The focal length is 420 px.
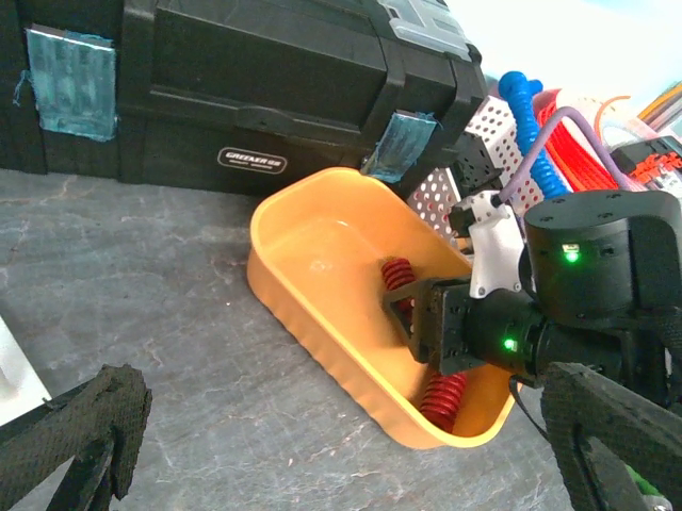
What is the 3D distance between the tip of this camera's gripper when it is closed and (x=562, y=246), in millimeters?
158

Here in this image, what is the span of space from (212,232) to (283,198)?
7.9 centimetres

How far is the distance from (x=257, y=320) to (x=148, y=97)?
0.602 feet

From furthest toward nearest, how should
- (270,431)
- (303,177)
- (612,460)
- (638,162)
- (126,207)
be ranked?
(638,162) > (303,177) > (126,207) > (270,431) > (612,460)

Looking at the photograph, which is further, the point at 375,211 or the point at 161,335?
the point at 375,211

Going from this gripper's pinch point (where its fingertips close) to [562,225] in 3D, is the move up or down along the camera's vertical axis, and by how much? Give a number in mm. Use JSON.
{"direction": "up", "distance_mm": 51}

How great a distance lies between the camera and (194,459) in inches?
10.46

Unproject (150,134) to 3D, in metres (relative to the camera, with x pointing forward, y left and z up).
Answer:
(0.320, 0.153, 0.098)

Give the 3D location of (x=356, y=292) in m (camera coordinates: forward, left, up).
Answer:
(0.395, -0.008, -0.030)

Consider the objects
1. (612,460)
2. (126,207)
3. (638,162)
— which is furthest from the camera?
(638,162)

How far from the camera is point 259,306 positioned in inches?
13.78

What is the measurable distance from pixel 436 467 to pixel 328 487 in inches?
3.64

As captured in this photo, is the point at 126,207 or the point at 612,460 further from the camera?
the point at 126,207

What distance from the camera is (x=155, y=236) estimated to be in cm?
34.8

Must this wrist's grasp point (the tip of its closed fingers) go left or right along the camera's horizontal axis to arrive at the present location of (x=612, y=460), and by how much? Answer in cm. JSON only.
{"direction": "right", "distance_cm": 5.1}

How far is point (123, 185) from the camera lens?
36.4cm

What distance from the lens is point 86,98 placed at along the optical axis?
0.274 metres

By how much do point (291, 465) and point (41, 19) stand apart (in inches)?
12.57

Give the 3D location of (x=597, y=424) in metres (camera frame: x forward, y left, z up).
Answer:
(0.076, -0.046, -0.030)

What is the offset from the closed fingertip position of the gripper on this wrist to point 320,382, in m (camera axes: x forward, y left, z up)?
(0.235, 0.023, -0.064)

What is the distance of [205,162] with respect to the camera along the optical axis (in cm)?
35.9

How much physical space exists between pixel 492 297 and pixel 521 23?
0.445m

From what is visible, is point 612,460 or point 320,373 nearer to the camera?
point 612,460

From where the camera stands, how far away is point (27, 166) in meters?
0.323

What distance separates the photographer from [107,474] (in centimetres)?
8.3

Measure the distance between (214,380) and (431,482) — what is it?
182 mm

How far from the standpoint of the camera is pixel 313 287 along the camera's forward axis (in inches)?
14.92
